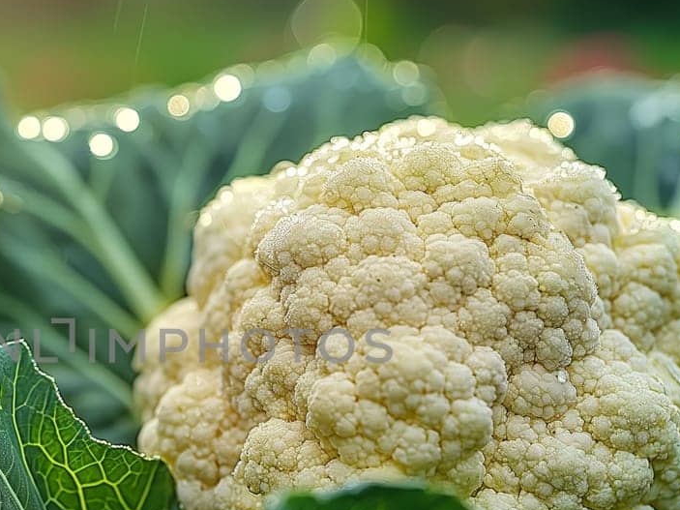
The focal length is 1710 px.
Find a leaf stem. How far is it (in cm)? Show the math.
Location: (106, 239)
Opposite edges: (47, 153), (155, 316)
Size in pixels = √((155 − 47)² + (316 − 153)²) = 196 px
True size ≈ 6.7 cm
Distance = focal length × true size / size in pixels = 1710 × 6.7 / 196 = 58.5 cm
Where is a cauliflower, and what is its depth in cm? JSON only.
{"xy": [452, 350], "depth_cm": 45.3}
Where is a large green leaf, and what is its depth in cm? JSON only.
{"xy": [91, 195], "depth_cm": 59.7}
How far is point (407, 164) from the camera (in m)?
0.482
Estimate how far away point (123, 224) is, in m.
0.596
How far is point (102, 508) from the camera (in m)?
0.462
